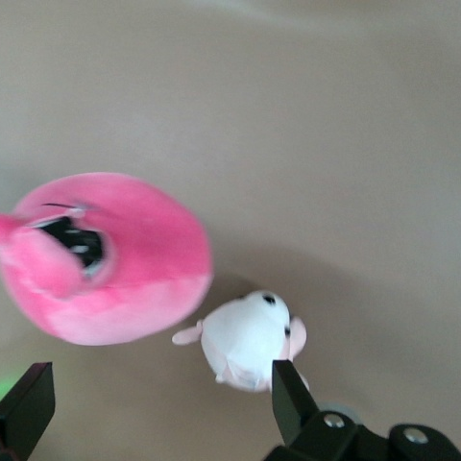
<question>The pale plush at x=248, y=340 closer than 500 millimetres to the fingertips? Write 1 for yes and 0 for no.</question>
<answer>1</answer>
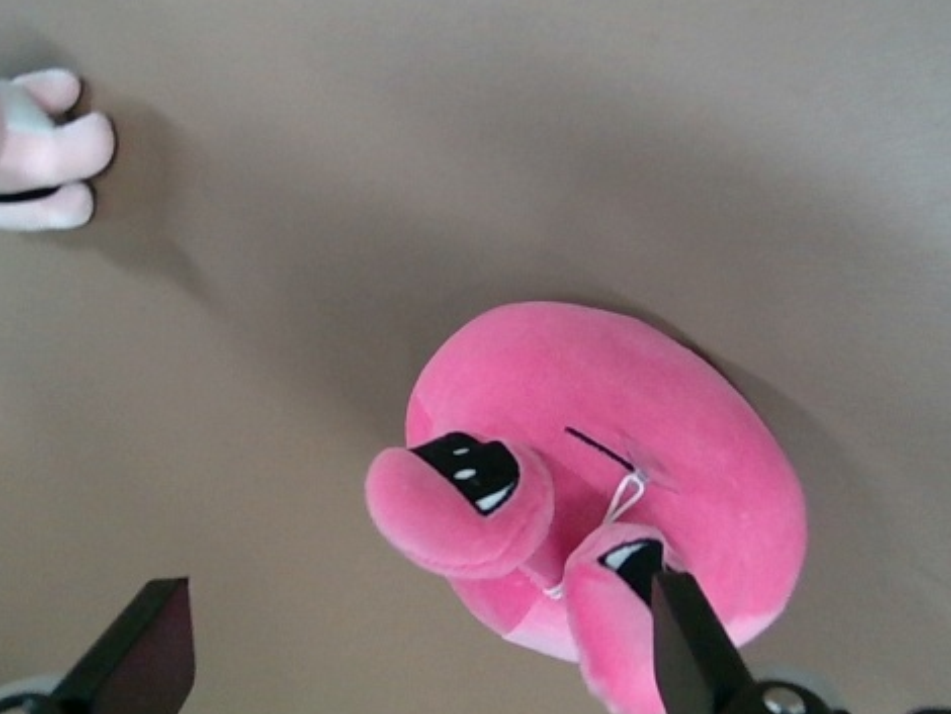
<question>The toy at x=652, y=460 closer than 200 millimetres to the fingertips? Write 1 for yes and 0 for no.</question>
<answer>1</answer>
